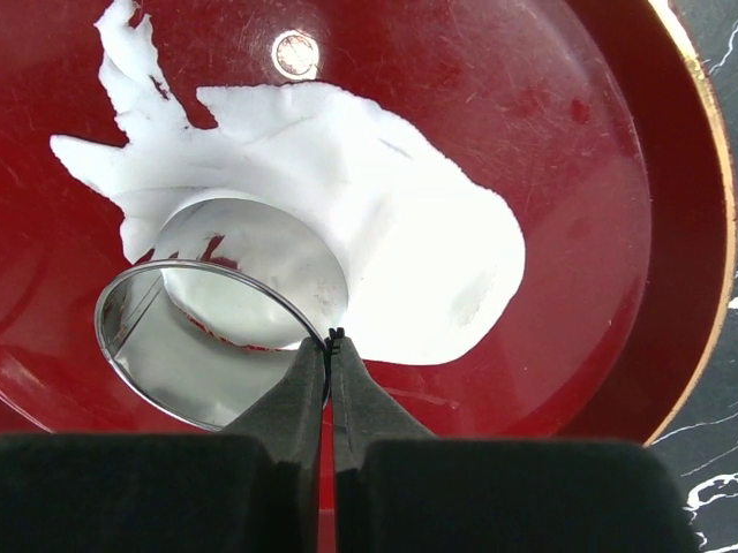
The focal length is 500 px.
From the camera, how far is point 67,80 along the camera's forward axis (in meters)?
0.134

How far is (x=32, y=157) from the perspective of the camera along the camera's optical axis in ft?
0.489

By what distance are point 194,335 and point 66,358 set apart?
8.1cm

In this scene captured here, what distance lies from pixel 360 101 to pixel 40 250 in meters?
0.127

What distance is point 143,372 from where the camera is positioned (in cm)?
15.4

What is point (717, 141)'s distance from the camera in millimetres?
113

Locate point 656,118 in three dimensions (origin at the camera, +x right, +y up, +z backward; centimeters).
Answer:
(6.9, 3.8, -12.5)

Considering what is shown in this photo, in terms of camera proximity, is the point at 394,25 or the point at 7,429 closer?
the point at 394,25

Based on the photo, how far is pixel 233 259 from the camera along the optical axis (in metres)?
0.135

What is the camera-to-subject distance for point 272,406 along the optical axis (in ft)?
0.293

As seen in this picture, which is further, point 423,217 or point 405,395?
point 405,395

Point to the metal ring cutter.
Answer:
[174,371]

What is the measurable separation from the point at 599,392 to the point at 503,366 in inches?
1.47

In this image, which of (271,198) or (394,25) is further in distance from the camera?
(271,198)

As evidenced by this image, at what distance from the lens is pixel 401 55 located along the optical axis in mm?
127

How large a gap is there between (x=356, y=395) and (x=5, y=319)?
0.583ft

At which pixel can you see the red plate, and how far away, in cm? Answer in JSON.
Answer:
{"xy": [595, 173], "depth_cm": 14.3}

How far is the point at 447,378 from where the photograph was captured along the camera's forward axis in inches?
7.74

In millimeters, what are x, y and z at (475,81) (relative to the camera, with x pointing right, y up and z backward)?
(27, 50, -130)
